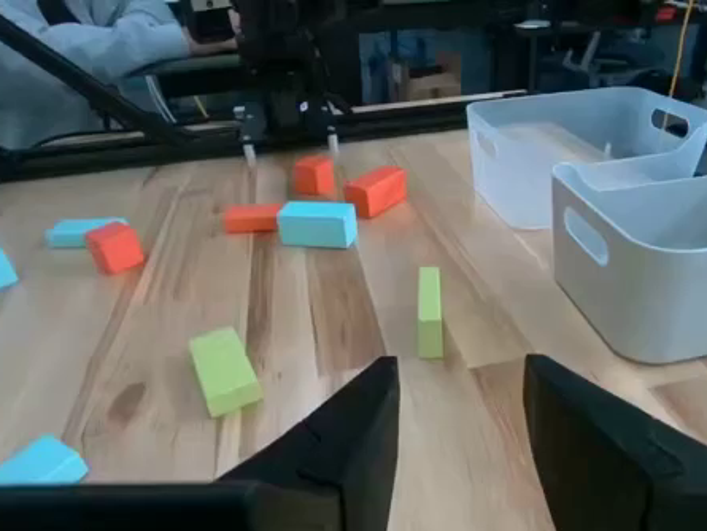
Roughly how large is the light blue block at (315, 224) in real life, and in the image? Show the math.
Actual span ≈ 6.7 cm
Endpoints: (278, 224), (356, 224)
Span in the image = 356 - 278 = 78 px
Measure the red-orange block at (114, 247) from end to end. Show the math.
Actual span ≈ 3.8 cm
Endpoints: (106, 226), (123, 269)
Span in the image = √((123 - 106)² + (269 - 226)²) = 46 px
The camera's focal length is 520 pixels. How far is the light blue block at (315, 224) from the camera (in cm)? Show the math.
Distance = focal length × actual span / span in the image = 520 × 6.7 / 78 = 44.7 cm
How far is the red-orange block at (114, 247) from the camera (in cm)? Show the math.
Distance = focal length × actual span / span in the image = 520 × 3.8 / 46 = 43.0 cm
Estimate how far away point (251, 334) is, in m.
0.350
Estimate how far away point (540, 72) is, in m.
3.607
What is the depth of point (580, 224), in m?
0.330
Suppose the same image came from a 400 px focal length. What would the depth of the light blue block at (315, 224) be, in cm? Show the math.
Distance = focal length × actual span / span in the image = 400 × 6.7 / 78 = 34.4 cm
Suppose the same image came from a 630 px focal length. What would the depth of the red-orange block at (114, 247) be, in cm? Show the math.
Distance = focal length × actual span / span in the image = 630 × 3.8 / 46 = 52.0 cm
